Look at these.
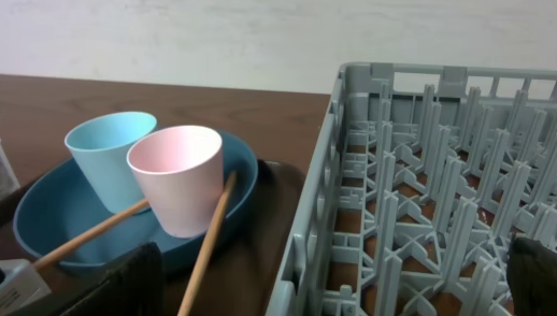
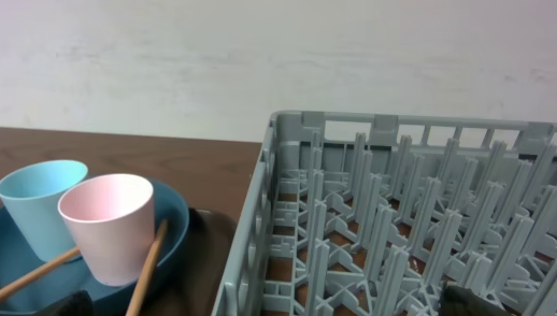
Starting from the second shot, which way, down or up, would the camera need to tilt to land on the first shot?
Down
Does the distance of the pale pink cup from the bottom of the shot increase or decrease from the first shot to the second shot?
Decrease
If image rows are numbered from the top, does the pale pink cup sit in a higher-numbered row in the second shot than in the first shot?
Yes
